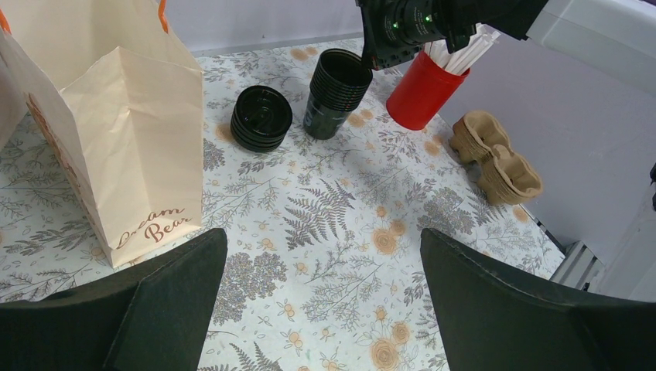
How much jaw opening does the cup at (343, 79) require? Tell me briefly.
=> To grasp the cup at (343, 79), the gripper must open about 8.4cm.
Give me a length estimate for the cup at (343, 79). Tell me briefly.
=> In the real world, the longest dimension of the cup at (343, 79) is about 15.6cm.
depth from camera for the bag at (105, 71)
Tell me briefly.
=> The distance from the camera to the bag at (105, 71) is 21.8cm.
